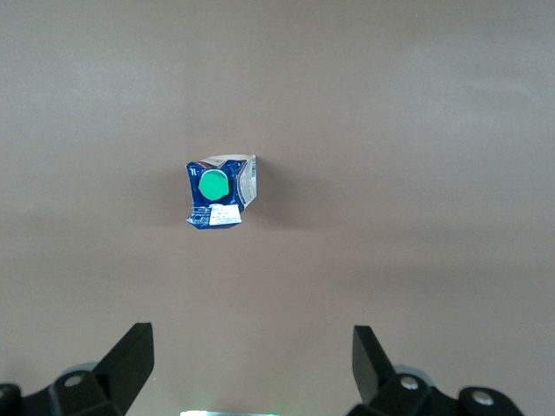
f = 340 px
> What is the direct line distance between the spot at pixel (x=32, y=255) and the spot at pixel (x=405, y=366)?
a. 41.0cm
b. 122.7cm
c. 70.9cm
c. 70.9cm
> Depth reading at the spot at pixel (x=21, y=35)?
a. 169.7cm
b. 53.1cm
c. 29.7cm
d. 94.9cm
b. 53.1cm
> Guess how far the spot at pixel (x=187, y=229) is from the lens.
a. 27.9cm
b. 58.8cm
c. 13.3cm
b. 58.8cm
